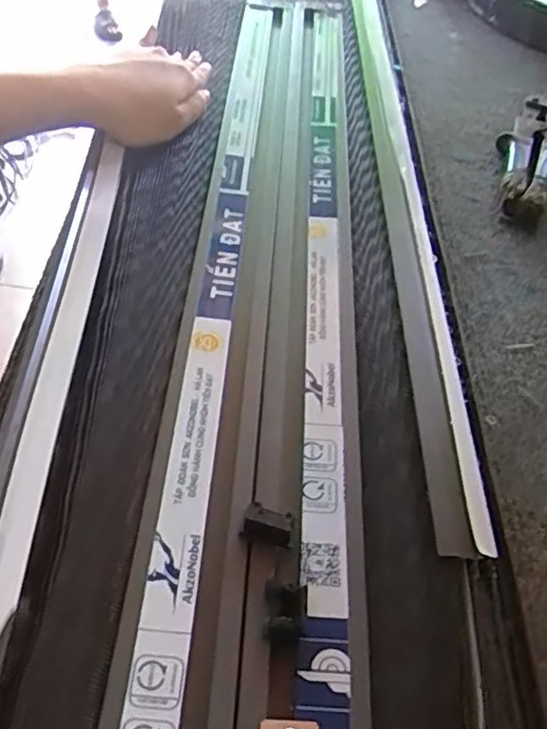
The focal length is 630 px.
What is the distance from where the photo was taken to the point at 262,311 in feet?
1.19

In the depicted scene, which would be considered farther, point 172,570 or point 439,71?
point 439,71

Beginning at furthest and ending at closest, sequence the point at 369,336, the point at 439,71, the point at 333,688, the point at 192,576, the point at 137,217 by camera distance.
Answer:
the point at 439,71
the point at 137,217
the point at 369,336
the point at 192,576
the point at 333,688

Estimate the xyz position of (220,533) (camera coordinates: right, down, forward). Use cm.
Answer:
(-2.3, 7.3, 27.2)

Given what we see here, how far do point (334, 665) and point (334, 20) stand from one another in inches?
23.56

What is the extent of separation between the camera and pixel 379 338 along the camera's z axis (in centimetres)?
35.8

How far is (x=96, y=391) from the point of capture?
32.0cm

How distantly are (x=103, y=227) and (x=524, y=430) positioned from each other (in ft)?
0.90

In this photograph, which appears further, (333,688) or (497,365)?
(497,365)

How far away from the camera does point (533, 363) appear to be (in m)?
0.38

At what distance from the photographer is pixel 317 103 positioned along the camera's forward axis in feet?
1.72

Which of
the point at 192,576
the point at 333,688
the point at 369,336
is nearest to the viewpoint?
the point at 333,688

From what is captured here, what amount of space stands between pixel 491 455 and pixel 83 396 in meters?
0.21

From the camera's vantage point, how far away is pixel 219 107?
1.676ft

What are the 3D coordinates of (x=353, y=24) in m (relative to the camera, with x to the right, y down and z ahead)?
(0.077, -0.329, 0.622)

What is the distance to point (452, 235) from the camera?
455 millimetres

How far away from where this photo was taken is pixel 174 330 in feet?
1.15

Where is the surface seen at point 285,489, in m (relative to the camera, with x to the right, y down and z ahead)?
(0.005, 0.057, 0.288)

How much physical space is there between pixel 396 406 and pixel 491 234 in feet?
0.67

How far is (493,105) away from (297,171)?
25.4cm

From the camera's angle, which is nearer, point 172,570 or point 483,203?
point 172,570

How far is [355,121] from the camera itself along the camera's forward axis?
51.8 centimetres

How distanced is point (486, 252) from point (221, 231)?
0.617 feet
